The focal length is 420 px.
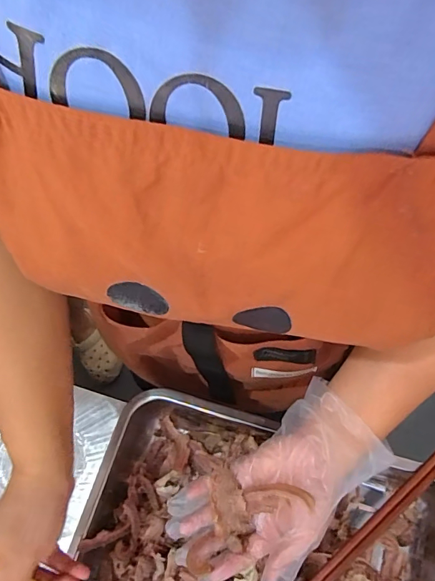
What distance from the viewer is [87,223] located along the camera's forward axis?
19.8 cm

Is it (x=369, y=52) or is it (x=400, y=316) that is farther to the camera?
(x=400, y=316)

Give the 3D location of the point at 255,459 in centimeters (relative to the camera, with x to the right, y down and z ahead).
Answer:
(3.3, 14.5, 34.4)

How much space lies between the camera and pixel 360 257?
19.0 centimetres

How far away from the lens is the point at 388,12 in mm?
147

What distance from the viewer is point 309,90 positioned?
6.43 inches

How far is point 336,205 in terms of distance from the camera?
0.584ft

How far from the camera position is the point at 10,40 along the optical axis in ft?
0.58

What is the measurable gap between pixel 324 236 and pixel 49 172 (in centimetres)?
11.8

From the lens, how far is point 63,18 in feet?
0.55

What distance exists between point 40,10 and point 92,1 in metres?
0.02

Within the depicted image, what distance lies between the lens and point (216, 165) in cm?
17.8

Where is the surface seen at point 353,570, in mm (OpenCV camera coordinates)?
(125, 257, 347)

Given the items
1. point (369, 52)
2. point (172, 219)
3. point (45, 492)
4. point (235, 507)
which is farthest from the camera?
point (235, 507)

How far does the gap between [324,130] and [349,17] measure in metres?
0.03

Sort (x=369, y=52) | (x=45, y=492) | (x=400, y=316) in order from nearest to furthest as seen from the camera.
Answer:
(x=369, y=52), (x=400, y=316), (x=45, y=492)

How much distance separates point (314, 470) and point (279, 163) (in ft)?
0.79

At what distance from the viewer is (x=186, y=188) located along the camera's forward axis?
0.19 m

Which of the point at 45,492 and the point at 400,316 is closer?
the point at 400,316

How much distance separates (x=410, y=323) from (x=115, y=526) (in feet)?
1.14

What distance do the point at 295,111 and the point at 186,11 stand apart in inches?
1.90

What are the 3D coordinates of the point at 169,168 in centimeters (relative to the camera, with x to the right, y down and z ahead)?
(-1.9, -4.7, 18.2)

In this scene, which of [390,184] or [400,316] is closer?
[390,184]
